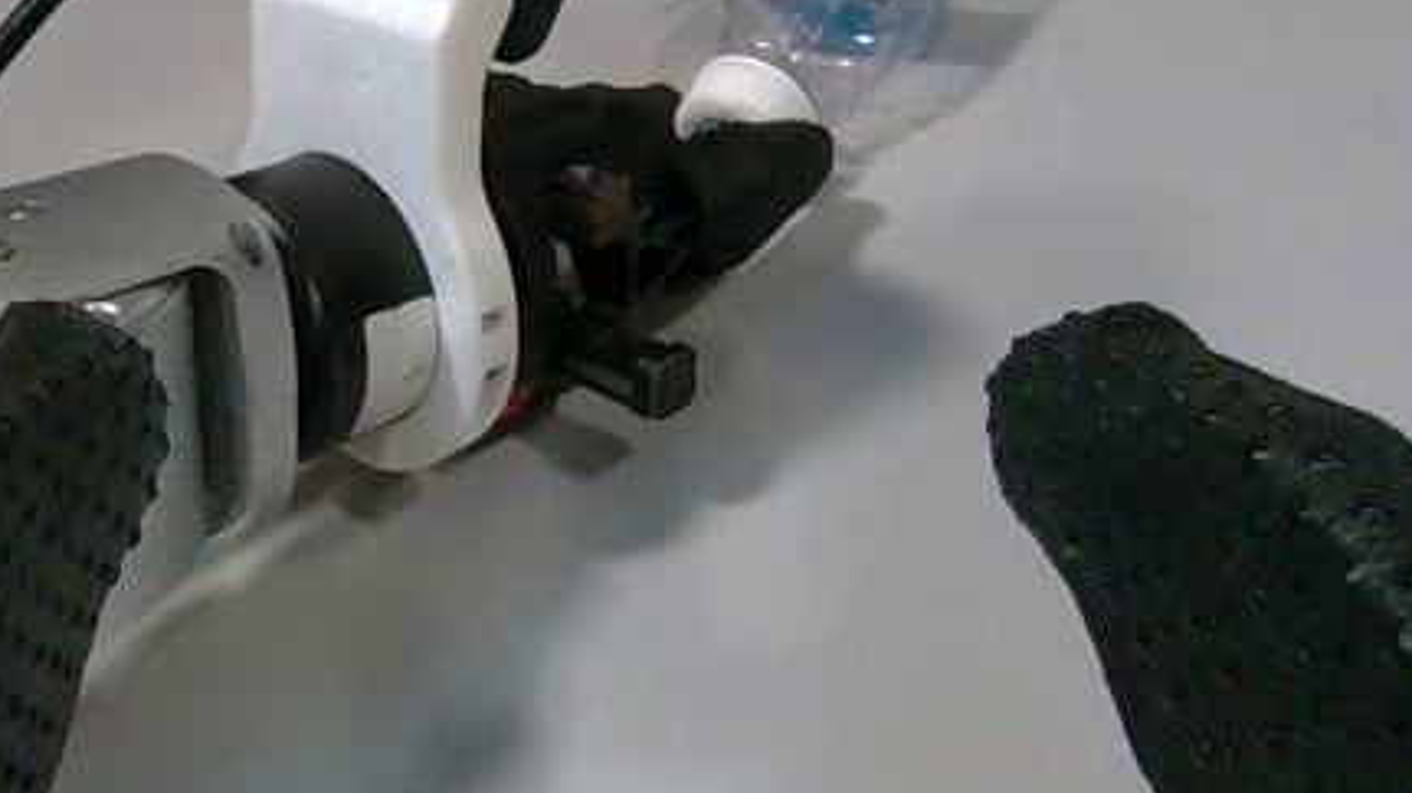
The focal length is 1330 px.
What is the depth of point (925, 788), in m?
0.19
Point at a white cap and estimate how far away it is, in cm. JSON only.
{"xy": [738, 86], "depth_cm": 29.2}
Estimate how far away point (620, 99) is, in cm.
26.4
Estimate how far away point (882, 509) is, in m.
0.23
